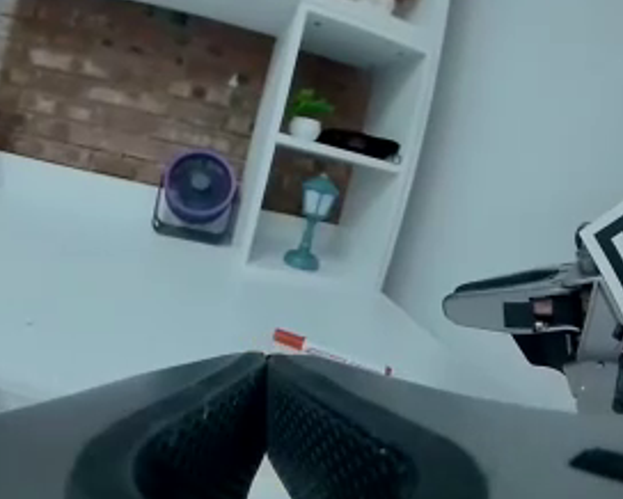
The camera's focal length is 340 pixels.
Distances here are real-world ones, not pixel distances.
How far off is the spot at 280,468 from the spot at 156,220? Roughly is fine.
~665 millimetres

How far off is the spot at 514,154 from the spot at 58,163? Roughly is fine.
~1057 millimetres

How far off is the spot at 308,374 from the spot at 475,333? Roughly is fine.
~712 millimetres

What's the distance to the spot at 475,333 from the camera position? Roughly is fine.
707 millimetres, roughly.

